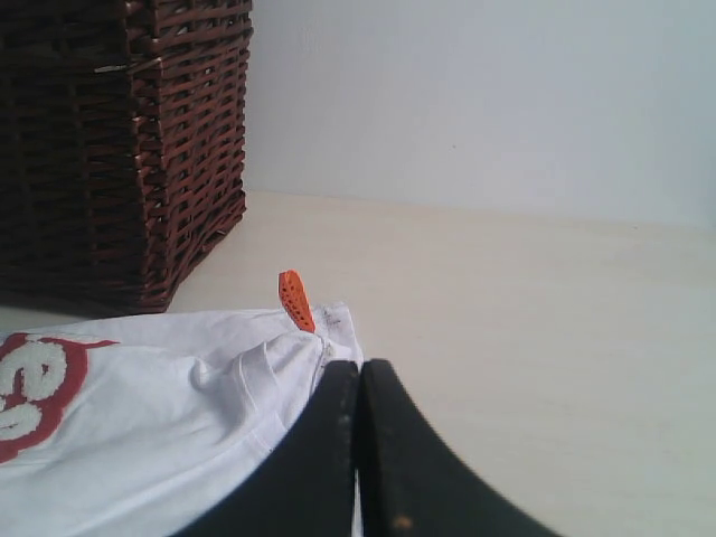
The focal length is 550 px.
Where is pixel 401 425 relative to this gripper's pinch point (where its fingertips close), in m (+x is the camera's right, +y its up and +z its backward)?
(0.006, 0.005, 0.032)

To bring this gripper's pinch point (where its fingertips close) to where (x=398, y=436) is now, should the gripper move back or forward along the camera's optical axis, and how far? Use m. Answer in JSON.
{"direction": "back", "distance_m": 0.036}

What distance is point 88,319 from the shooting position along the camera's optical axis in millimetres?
444

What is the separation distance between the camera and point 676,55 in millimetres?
608

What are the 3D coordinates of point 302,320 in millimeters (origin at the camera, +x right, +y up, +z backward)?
(-38, -52, -391)

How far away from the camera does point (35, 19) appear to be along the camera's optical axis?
33.2 cm

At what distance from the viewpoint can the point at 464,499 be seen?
6.8cm

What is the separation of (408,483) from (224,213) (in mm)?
517

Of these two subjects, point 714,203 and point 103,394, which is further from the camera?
point 714,203

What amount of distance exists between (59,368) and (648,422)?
1.300 ft

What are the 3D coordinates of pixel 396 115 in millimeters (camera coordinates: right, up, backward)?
(48, 154, -648)

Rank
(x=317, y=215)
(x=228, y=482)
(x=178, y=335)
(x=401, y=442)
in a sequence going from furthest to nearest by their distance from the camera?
(x=317, y=215) → (x=178, y=335) → (x=228, y=482) → (x=401, y=442)

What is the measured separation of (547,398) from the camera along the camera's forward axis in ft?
1.337

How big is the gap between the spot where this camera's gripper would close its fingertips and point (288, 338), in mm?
262

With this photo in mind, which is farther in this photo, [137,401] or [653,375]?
[653,375]

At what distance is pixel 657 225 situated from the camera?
70.8cm

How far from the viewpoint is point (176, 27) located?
0.370 metres

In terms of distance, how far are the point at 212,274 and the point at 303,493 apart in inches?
18.19

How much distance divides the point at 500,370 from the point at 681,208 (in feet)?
1.397

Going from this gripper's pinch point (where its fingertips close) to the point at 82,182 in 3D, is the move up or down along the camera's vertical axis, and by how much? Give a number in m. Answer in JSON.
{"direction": "up", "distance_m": 0.078}

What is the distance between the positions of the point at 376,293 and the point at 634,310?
0.246 meters

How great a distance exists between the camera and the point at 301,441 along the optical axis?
0.273 feet

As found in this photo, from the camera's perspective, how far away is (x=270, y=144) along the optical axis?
0.670m

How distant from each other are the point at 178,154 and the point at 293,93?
10.05 inches

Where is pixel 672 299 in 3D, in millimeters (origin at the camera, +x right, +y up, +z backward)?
(314, -52, -551)

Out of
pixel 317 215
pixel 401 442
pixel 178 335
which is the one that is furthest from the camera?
pixel 317 215

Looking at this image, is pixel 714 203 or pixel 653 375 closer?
pixel 653 375
